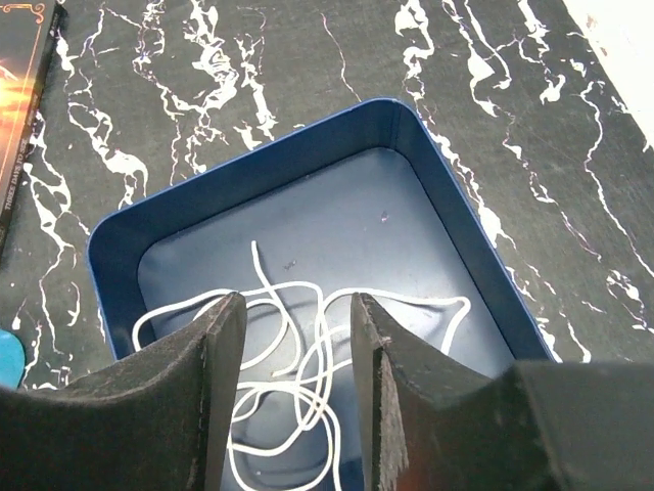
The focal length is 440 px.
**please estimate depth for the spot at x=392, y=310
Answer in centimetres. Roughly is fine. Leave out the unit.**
25

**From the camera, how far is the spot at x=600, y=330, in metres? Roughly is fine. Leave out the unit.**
0.25

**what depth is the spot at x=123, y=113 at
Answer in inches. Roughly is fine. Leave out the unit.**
12

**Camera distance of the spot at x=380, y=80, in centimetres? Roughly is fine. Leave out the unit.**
30

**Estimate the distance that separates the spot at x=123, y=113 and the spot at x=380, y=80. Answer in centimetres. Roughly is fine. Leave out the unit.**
18

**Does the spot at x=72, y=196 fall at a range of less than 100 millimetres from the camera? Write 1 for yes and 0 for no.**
0

